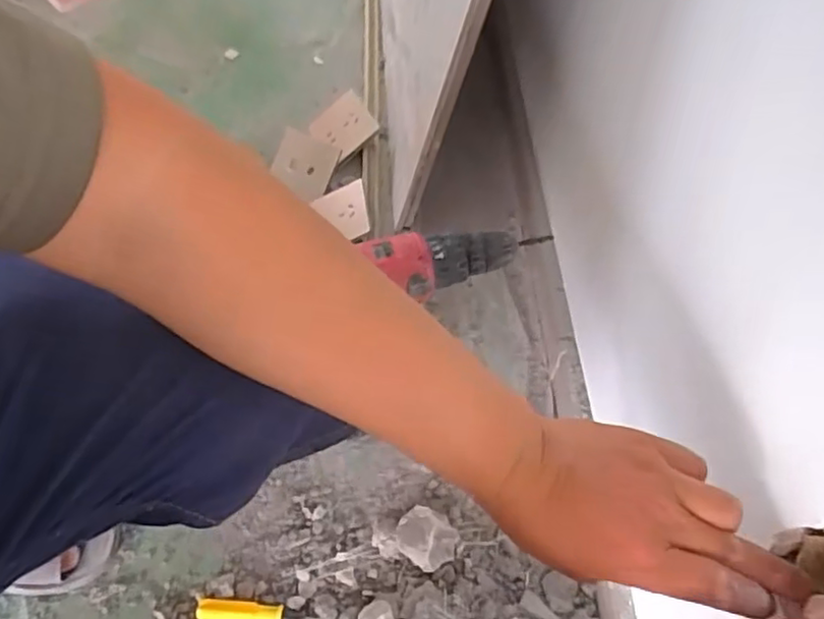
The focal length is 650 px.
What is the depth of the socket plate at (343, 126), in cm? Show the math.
Edge pixels: (314, 137), (359, 96)
True size ≈ 8.6 cm
Apparent size = √((359 - 314)² + (137 - 96)²) = 61 px
Depth = focal length × true size / apparent size = 650 × 8.6 / 61 = 91.6 cm
